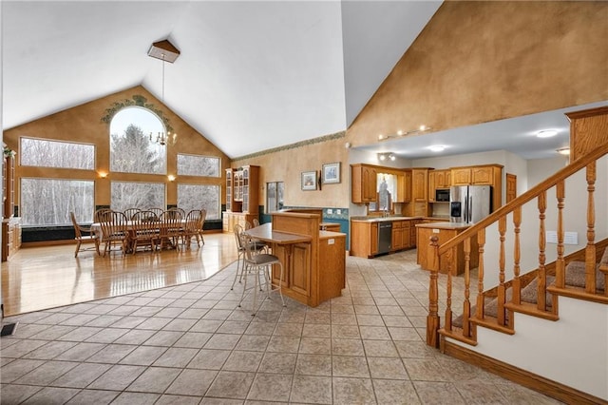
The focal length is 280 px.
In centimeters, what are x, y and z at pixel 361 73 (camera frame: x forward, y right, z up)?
(526, 110, 245)

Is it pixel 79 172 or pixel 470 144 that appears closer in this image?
pixel 470 144

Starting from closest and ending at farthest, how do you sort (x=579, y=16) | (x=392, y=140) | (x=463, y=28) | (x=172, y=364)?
(x=172, y=364)
(x=579, y=16)
(x=463, y=28)
(x=392, y=140)

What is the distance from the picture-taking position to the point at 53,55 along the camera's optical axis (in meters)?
4.63

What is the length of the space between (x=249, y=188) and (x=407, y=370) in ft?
26.1

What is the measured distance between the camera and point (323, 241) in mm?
3561

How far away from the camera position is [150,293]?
3.81 meters

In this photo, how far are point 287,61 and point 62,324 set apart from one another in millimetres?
5256

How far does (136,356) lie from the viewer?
232cm

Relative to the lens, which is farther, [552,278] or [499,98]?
[499,98]

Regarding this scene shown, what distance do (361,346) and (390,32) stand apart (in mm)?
4874

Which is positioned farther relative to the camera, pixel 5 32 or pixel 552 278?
pixel 5 32

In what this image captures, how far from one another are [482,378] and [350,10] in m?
4.82

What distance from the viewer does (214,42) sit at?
5723mm

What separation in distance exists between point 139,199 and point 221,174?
292 centimetres

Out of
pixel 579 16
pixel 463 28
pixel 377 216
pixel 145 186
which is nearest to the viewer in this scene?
pixel 579 16

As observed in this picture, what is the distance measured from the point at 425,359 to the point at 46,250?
8.58m

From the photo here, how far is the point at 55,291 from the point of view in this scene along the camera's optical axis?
384 centimetres

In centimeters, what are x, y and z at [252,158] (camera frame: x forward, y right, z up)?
(981, -184, 157)

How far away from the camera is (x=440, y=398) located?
1828 mm

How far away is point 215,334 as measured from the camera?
2.71 m

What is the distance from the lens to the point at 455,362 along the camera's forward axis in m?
2.23

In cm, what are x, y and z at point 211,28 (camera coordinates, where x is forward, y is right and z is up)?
(543, -182, 342)
